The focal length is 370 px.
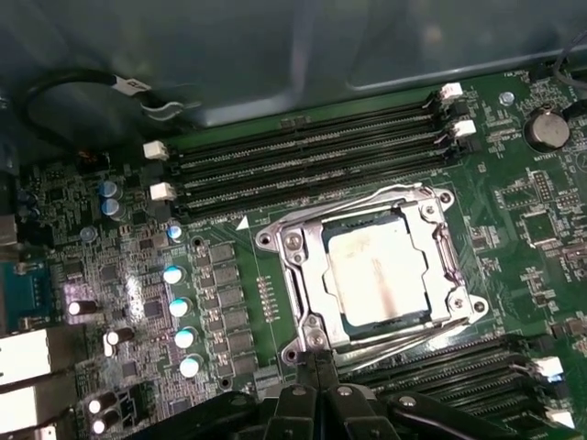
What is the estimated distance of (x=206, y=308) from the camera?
0.556 feet

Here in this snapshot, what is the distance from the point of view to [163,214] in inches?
6.29

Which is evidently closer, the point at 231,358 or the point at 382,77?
the point at 231,358

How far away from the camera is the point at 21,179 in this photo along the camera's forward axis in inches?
6.96

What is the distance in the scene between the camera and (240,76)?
15.9 cm

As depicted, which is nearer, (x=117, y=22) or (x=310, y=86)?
(x=117, y=22)

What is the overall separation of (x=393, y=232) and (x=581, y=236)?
103mm

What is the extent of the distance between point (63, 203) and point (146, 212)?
41 mm

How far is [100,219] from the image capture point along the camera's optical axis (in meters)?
0.175

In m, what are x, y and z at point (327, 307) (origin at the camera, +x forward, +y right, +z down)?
(0.167, 0.017, 0.038)

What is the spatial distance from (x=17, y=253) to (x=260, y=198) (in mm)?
112

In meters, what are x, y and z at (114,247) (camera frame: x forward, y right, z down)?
(0.173, -0.085, 0.012)

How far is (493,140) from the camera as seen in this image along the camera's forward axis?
7.66 inches

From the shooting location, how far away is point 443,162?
0.187 metres

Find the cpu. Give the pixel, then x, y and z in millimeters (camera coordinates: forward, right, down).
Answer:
(378, 266), at (170, 41, 20)

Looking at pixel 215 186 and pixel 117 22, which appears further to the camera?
pixel 215 186

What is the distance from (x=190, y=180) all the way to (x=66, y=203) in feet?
0.201

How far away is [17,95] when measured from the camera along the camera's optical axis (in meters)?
0.126
